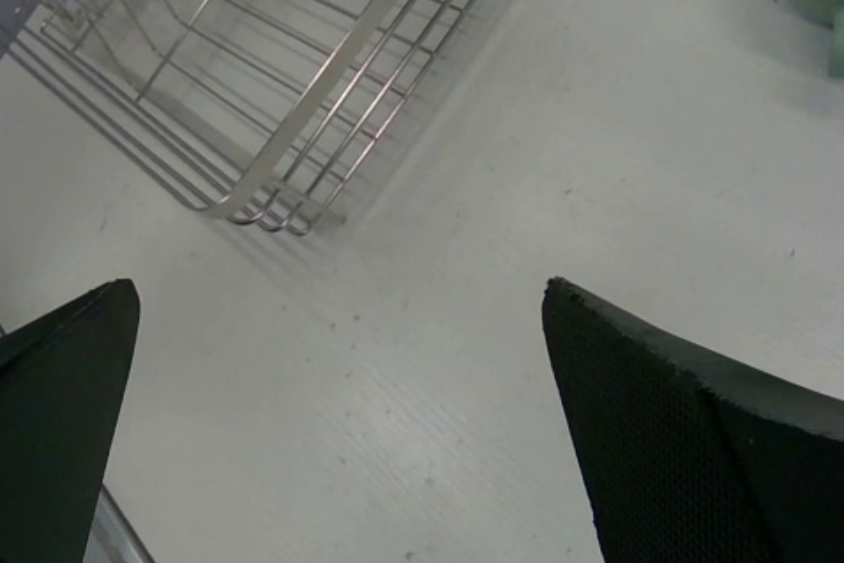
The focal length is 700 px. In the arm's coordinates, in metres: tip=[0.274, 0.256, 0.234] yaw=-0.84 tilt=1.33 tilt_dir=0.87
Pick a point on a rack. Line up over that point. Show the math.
Rack: at (248, 46)
Spot straight below the gripper: (564, 403)
Error right in the picture ≈ -0.191 m
Error up in the picture ≈ 0.259 m
Picture right, in the arm's axes = (cos(yaw), sin(yaw)) = (cos(-0.84), sin(-0.84)) = (0.667, -0.745)
Picture up, in the arm's axes = (-sin(yaw), cos(yaw)) = (0.745, 0.667)
Move = error right × picture right + error up × picture up = -0.191 × (0.667, -0.745) + 0.259 × (0.745, 0.667) = (0.066, 0.315) m
Goal = tip + move = (0.274, 0.256) + (0.066, 0.315) = (0.340, 0.571) m
Length of the move = √(0.066² + 0.315²) = 0.322 m
Lined up before moving (within 0.02 m)? 0.322 ≥ 0.02, so no
